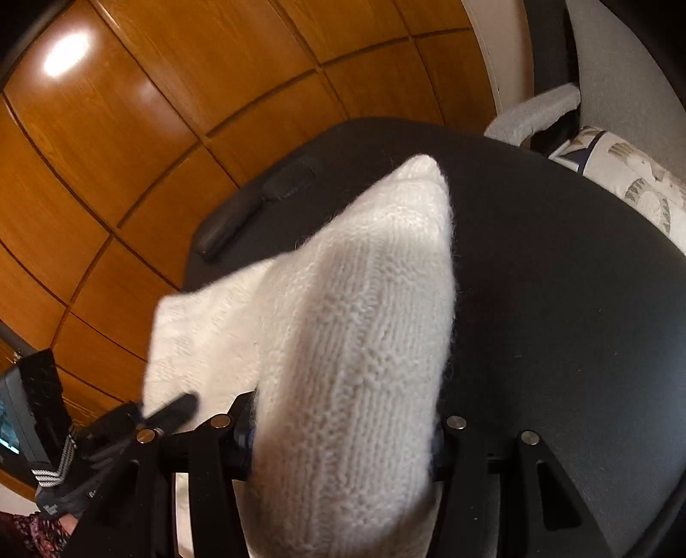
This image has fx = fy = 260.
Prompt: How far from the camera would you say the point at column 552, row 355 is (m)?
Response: 0.145 meters, roughly.

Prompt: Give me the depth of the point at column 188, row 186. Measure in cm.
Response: About 55.6 centimeters from the camera.

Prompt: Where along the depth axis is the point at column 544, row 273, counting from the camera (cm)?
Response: That's 17.8 centimeters.

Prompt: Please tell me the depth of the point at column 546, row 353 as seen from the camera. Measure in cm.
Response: Its depth is about 14.9 centimeters.

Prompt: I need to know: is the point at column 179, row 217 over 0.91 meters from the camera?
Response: No

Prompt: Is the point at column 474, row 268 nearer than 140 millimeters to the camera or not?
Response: No

